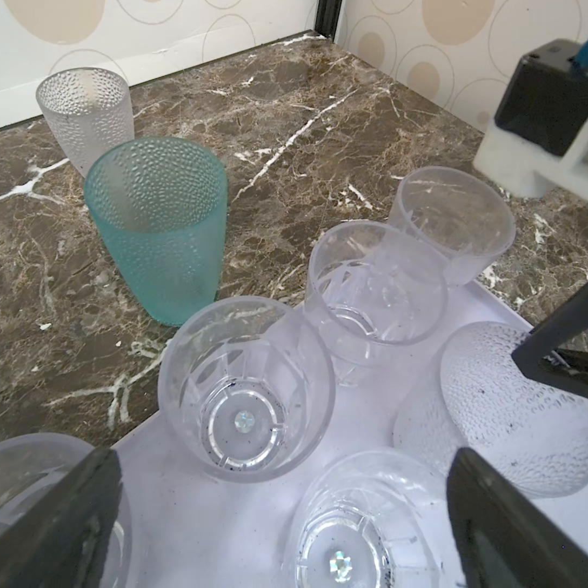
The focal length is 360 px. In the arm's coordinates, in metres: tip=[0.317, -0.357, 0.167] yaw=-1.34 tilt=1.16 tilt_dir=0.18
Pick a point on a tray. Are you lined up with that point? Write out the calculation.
Tray: pixel (212, 526)
Going straight down, the gripper lands at: (251, 535)
Error right in the picture: about -0.023 m
Error up in the picture: about 0.004 m
Picture right, in the arm's axes = (cos(yaw), sin(yaw)) = (cos(-1.34), sin(-1.34)) = (0.229, -0.973)
Picture up, in the arm's axes = (-sin(yaw), cos(yaw)) = (0.973, 0.229)
Move = error right * picture right + error up * picture up = -0.023 * (0.229, -0.973) + 0.004 * (0.973, 0.229) = (-0.001, 0.023) m
Target = tip + move = (0.317, -0.357) + (-0.001, 0.023) = (0.316, -0.334) m
Distance to move = sqrt((-0.001)^2 + 0.023^2) = 0.023 m
Lined up (within 0.02 m)? 0.023 >= 0.02, so no
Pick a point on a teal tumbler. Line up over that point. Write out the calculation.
Teal tumbler: pixel (158, 184)
Going straight down, the gripper lands at: (251, 535)
Error right in the picture: about -0.073 m
Error up in the picture: about 0.173 m
Picture right, in the arm's axes = (cos(yaw), sin(yaw)) = (cos(-1.34), sin(-1.34)) = (0.229, -0.973)
Picture up, in the arm's axes = (-sin(yaw), cos(yaw)) = (0.973, 0.229)
Move = error right * picture right + error up * picture up = -0.073 * (0.229, -0.973) + 0.173 * (0.973, 0.229) = (0.152, 0.111) m
Target = tip + move = (0.317, -0.357) + (0.152, 0.111) = (0.469, -0.246) m
Distance to move = sqrt(0.152^2 + 0.111^2) = 0.188 m
Lined up to begin with (within 0.02 m)? 0.188 >= 0.02, so no
